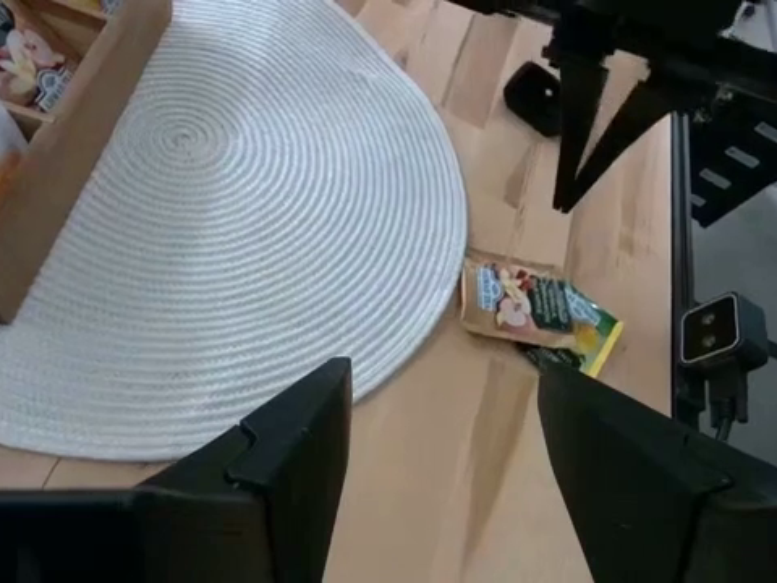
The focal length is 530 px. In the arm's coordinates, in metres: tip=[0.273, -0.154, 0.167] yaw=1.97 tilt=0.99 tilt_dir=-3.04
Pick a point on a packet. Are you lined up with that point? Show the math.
Packet: pixel (28, 59)
Going straight down, the gripper lands at: (286, 518)
Offset right in the image ≈ -0.166 m
Offset up in the image ≈ 0.206 m
Image right, in the arm's axes = (cos(yaw), sin(yaw)) = (cos(1.97), sin(1.97)) = (-0.389, 0.921)
Image up, in the arm's axes = (-sin(yaw), cos(yaw)) = (-0.921, -0.389)
Move = offset right × image right + offset up × image up = -0.166 × (-0.389, 0.921) + 0.206 × (-0.921, -0.389) = (-0.125, -0.233) m
New position = tip + move = (0.273, -0.154) + (-0.125, -0.233) = (0.148, -0.387) m
Length of the move = √((-0.125)² + (-0.233)²) = 0.264 m
Lined up (within 0.02 m)? 0.264 ≥ 0.02, so no
